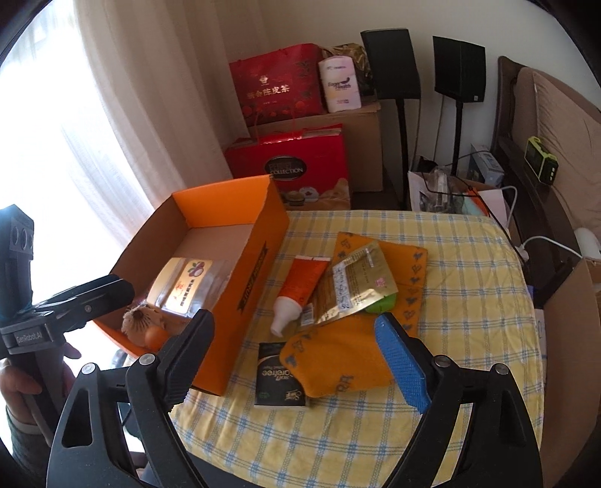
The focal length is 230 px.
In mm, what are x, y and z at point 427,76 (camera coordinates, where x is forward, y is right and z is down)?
(566, 490, -641)

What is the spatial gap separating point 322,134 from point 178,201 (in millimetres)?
359

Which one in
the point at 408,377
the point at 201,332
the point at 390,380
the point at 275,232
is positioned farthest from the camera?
the point at 275,232

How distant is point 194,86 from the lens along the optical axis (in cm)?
36.6

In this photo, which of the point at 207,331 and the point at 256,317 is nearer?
the point at 207,331

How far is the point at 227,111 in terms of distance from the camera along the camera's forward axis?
56.2 centimetres

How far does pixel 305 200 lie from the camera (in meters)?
0.658

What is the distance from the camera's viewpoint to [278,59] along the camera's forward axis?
17.24 inches

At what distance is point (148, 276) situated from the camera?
1.221 feet

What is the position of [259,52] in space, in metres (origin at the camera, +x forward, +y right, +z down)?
(0.593, -0.122, -0.697)

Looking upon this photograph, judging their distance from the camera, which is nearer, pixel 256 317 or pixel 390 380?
pixel 390 380

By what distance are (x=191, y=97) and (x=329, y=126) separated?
34.4cm

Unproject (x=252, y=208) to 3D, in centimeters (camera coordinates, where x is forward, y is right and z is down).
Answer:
(39.1, -7.2, -7.1)

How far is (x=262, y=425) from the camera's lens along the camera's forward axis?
191 mm

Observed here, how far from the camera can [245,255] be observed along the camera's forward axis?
9.58 inches

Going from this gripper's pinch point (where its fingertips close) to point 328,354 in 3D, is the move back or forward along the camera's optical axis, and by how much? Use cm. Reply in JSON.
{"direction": "forward", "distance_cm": 6.1}

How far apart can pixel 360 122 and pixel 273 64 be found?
0.903 feet

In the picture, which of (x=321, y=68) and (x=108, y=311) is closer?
(x=108, y=311)

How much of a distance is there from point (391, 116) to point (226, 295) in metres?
0.857

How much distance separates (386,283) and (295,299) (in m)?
0.103

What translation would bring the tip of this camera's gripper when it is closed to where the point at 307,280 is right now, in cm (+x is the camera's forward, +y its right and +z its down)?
(15.4, 1.5, 0.2)

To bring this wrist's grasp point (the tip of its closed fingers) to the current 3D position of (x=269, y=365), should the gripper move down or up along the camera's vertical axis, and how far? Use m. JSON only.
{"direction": "down", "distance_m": 0.081}

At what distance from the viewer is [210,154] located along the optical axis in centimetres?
47.1

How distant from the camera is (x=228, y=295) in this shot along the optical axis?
0.218m

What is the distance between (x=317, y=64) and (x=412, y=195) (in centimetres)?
43.7

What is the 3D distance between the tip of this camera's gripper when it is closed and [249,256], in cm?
13.9

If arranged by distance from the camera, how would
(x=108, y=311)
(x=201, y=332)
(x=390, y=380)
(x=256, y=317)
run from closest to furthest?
(x=201, y=332)
(x=108, y=311)
(x=390, y=380)
(x=256, y=317)
